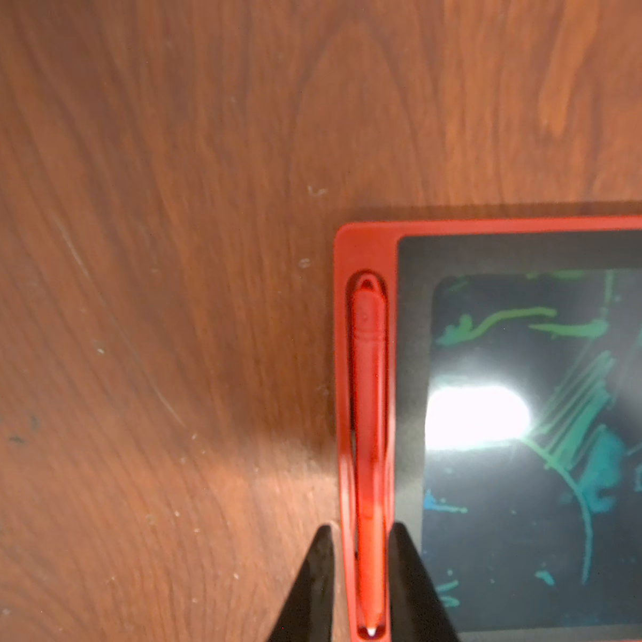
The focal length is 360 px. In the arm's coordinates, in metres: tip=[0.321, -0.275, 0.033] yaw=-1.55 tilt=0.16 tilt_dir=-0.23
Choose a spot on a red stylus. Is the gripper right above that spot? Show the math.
Red stylus: at (369, 444)
Going straight down, the gripper lands at: (364, 513)
Gap right in the image: about 0.002 m
Gap up in the image: about 0.020 m
Image right, in the arm's axes = (cos(yaw), sin(yaw)) = (cos(-1.55), sin(-1.55)) = (0.021, -1.000)
Image up, in the arm's axes = (-sin(yaw), cos(yaw)) = (1.000, 0.021)
Move = gap right * image right + gap up * image up = 0.002 * (0.021, -1.000) + 0.020 * (1.000, 0.021) = (0.020, -0.002) m
Target = tip + move = (0.321, -0.275) + (0.020, -0.002) = (0.341, -0.277) m
Distance to move = sqrt(0.020^2 + (-0.002)^2) = 0.02010 m
Lined up (within 0.02 m)? 0.02010 >= 0.02, so no
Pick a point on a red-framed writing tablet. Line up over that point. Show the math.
Red-framed writing tablet: at (411, 388)
Going straight down, the gripper lands at: (364, 513)
Gap right in the image: about 0.014 m
Gap up in the image: about 0.033 m
Image right, in the arm's axes = (cos(yaw), sin(yaw)) = (cos(-1.55), sin(-1.55)) = (0.021, -1.000)
Image up, in the arm's axes = (-sin(yaw), cos(yaw)) = (1.000, 0.021)
Move = gap right * image right + gap up * image up = 0.014 * (0.021, -1.000) + 0.033 * (1.000, 0.021) = (0.033, -0.013) m
Target = tip + move = (0.321, -0.275) + (0.033, -0.013) = (0.354, -0.288) m
Distance to move = sqrt(0.033^2 + (-0.013)^2) = 0.035 m
Lined up before moving (within 0.02 m)? 0.035 >= 0.02, so no
